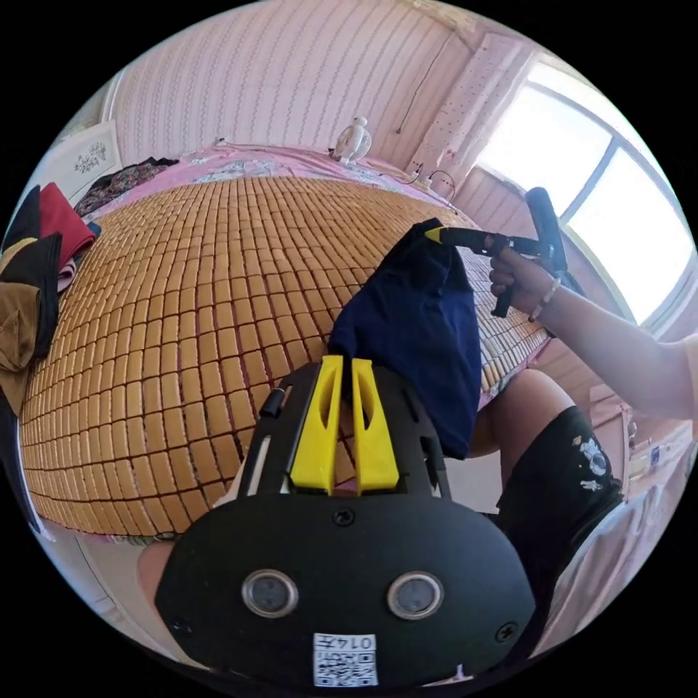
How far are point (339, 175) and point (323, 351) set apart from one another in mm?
939

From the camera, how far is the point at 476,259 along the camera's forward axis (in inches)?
24.06

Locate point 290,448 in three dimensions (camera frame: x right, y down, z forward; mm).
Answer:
(-23, 34, 68)

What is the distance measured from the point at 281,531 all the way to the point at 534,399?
0.479 metres

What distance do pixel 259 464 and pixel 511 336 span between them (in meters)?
0.569

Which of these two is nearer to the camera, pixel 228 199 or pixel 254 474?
pixel 254 474

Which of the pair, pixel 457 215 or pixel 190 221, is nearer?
pixel 190 221

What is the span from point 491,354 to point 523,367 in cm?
15.8

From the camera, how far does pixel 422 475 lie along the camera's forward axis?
61 millimetres

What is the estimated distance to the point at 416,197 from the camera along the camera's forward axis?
2.805ft

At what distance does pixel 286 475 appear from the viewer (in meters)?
0.060

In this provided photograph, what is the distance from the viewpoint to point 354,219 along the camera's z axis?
47.9 cm

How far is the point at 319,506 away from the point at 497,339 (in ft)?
1.589

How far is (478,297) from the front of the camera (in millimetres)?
460

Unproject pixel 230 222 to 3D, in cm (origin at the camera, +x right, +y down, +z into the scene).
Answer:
(-26.2, -28.4, 33.3)

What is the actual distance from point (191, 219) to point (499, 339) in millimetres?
752

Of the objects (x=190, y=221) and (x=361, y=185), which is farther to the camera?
(x=361, y=185)

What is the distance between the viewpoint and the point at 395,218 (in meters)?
0.571

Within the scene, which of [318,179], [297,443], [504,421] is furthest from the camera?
[318,179]

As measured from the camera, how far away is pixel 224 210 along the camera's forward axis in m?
0.352

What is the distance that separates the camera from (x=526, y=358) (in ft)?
1.337

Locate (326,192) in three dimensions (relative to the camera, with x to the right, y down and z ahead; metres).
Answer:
(-0.092, -0.543, 0.545)

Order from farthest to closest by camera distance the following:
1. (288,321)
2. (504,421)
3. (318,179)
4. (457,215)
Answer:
(457,215) > (318,179) > (504,421) > (288,321)
